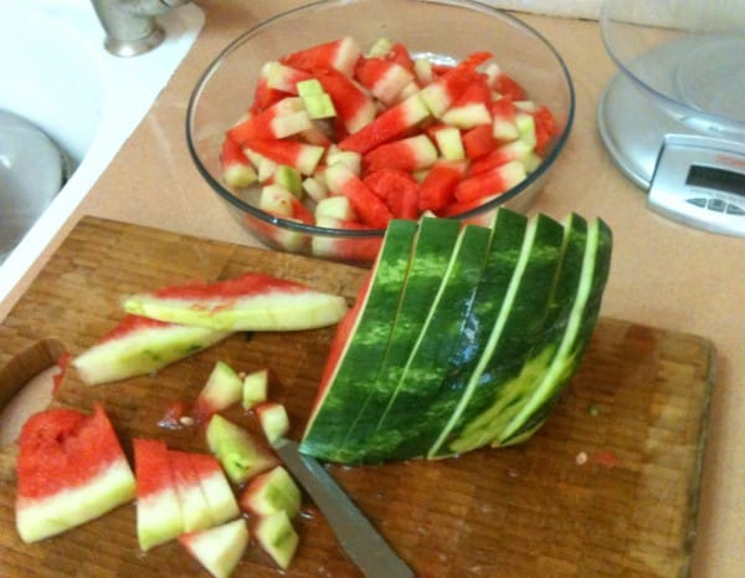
[request] Looking at the picture, what's the actual width of the watermelon wedge at (462, 341) (m)? Just the number.
[reply] 0.145
[request] Looking at the picture, what's the actual width of the cut slice of rind at (241, 303) (m)? Just the number.
[reply] 0.035
[request] How far does the cut slice of rind at (241, 303) extend at its longest (m)? Just the number.
[reply] 0.148
